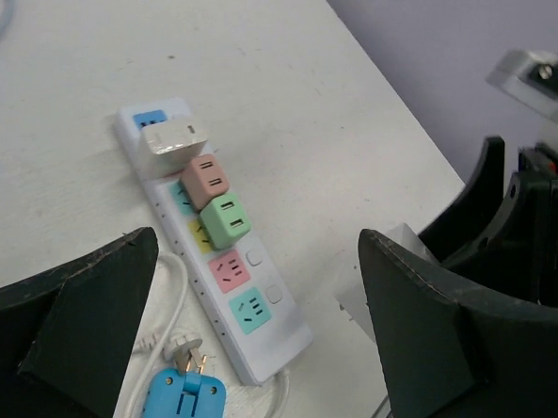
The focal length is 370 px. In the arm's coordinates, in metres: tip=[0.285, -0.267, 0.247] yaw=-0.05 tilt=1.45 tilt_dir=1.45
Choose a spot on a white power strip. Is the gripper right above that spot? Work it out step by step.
White power strip: pixel (261, 337)
Spot straight below the gripper: (141, 333)
Error right in the picture ≈ 0.102 m
Error up in the picture ≈ 0.001 m
Picture right, in the arm's axes = (cos(yaw), sin(yaw)) = (cos(-0.05), sin(-0.05)) = (0.999, -0.050)
Picture up, in the arm's axes = (-sin(yaw), cos(yaw)) = (0.050, 0.999)
Move = error right × picture right + error up × picture up = 0.102 × (0.999, -0.050) + 0.001 × (0.050, 0.999) = (0.102, -0.004) m
New position = tip + move = (0.285, -0.267) + (0.102, -0.004) = (0.387, -0.271) m
Length of the move = √(0.102² + (-0.004)²) = 0.102 m
Lined up (within 0.02 m)? 0.102 ≥ 0.02, so no
